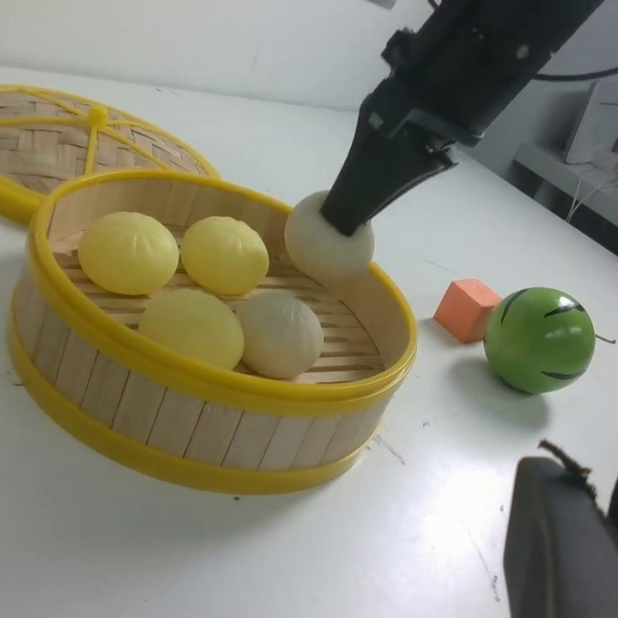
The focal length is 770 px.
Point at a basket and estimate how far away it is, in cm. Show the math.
Pixel: (182, 429)
Edges: (17, 280), (397, 389)
Size in the image = sqrt((397 - 17)^2 + (389 - 280)^2) = 395 px
Actual size ≈ 19.9 cm
Distance from the camera = focal length * actual size / size in the image = 770 * 19.9 / 395 = 38.8 cm
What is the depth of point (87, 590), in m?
0.304
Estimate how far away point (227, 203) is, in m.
0.519
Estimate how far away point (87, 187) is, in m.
0.454
